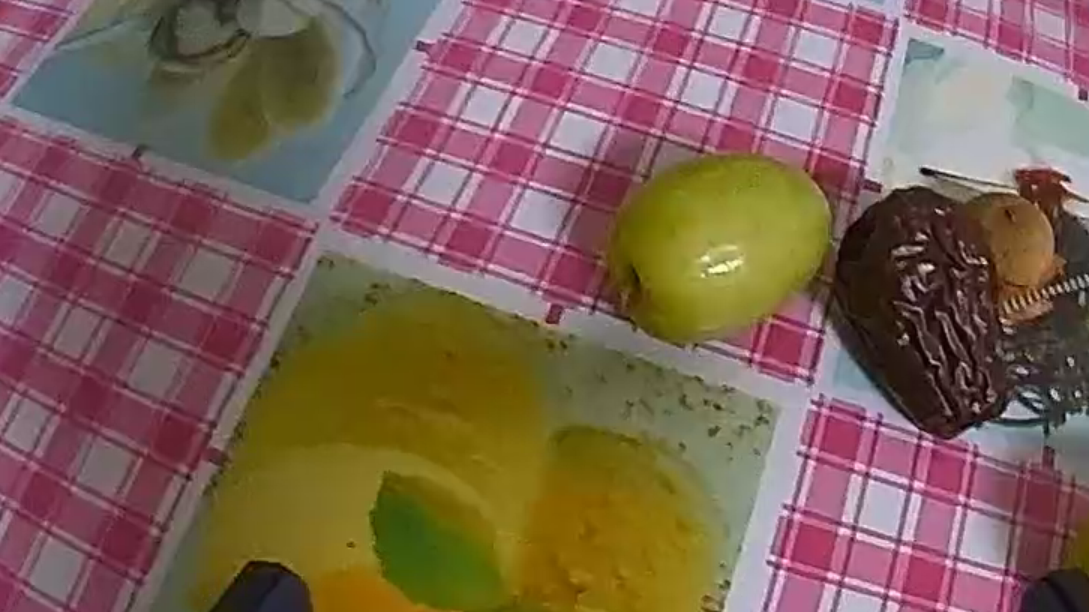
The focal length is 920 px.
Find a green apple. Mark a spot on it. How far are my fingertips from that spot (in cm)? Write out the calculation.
Where the fingertips would meet: pixel (654, 548), depth ≈ 13.1 cm
Green apple: pixel (719, 237), depth ≈ 18.8 cm
Forward = object depth − fingertip depth = 18.8 − 13.1 = 5.7 cm
Right of the fingertips ≈ 1.3 cm
Down from the fingertips ≈ -4.9 cm
Straight-line distance = √(forward² + right² + down²) = √(5.7² + 1.3² + (-4.9)²) = 7.6 cm
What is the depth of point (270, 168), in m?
0.222
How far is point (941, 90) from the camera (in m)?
0.257
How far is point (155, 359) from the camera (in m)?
0.195
